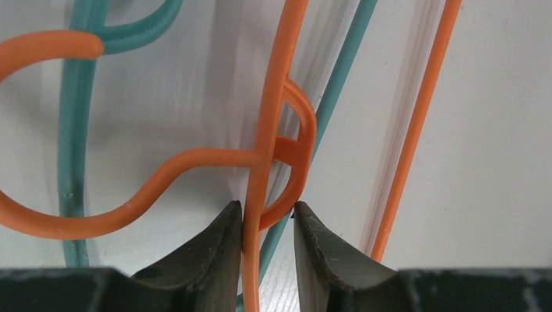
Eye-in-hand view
Operator: Camera-to-pixel <501, 262> range?
1) 1.02m
2) 0.45m
3) 0.68m
4) 0.30m
Robot: 4) 0.30m
Operator: what is distance of pixel <191, 251> to the camera
1) 0.19m
2) 0.09m
Robot: 2) 0.09m
Operator: farther from camera: pixel <366, 158> than pixel <156, 62>?
1) Yes
2) No
Robot: 1) Yes
Operator: Pixel <221, 205> is how far from the camera?
1) 0.15m
2) 0.08m
Robot: 1) 0.15m
Operator: Farther one, pixel <325, 173> or pixel <388, 242>?
1) pixel <325, 173>
2) pixel <388, 242>
Robot: 2) pixel <388, 242>
Operator: Could you tell me how far apart pixel <325, 173> and pixel <156, 62> really are?
1) 0.09m
2) 0.05m
3) 0.03m
4) 0.07m
Robot: 1) 0.09m
Operator: Please give distance of pixel <388, 242> from pixel <366, 158>.
1) 0.03m
2) 0.02m
3) 0.01m
4) 0.07m
Robot: 4) 0.07m
